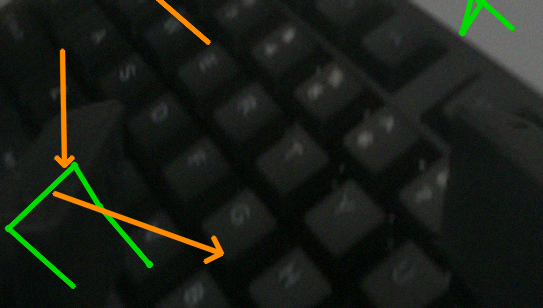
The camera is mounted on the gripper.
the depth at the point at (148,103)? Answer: 6.7 in
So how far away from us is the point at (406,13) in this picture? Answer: 6.7 in
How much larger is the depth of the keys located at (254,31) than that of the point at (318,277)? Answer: 1.5 in
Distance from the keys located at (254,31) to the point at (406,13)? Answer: 1.6 in
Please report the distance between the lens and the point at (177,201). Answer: 6.1 in
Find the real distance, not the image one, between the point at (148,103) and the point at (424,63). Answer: 2.9 in
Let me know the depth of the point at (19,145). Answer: 6.8 in
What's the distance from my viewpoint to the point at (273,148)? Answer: 6.1 in
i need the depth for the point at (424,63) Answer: 6.3 in
